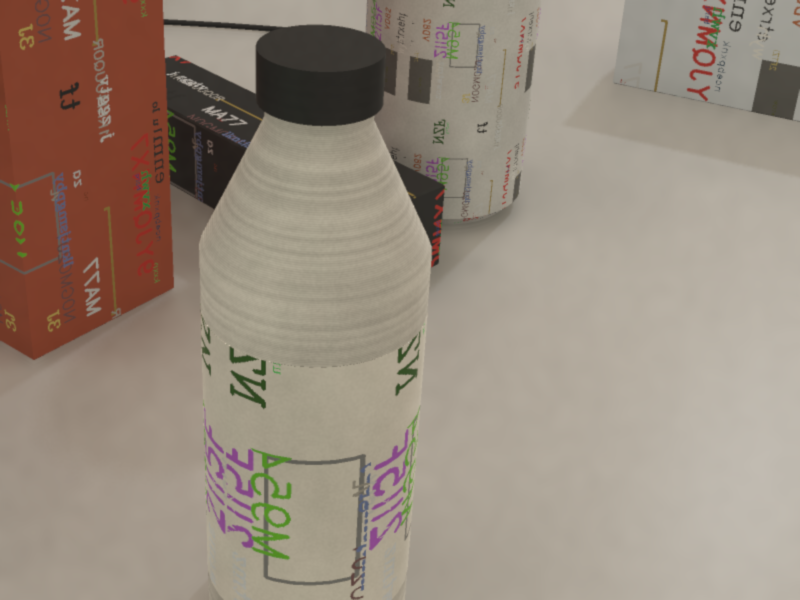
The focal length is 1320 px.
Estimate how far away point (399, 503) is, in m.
0.356
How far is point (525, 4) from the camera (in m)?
0.551
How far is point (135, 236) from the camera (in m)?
0.508
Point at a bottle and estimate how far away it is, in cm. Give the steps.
Pixel: (313, 336)
Edge pixels: (201, 312), (426, 312)
Span in pixels = 426 - 201 = 225 px
Actual span ≈ 5.6 cm
Depth = focal length * actual span / span in pixels = 1320 * 5.6 / 225 = 32.9 cm
